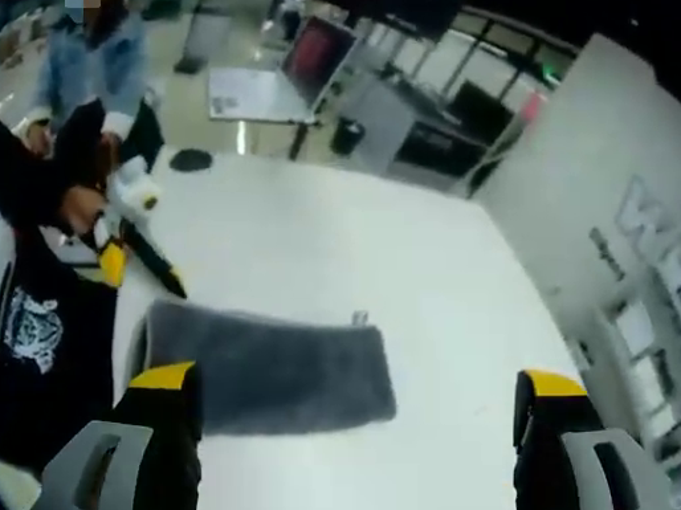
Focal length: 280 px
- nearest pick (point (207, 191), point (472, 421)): Point (472, 421)
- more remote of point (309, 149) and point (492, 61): Point (492, 61)
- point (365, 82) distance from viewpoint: 2361 mm
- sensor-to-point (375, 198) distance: 764 mm
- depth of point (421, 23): 400 mm
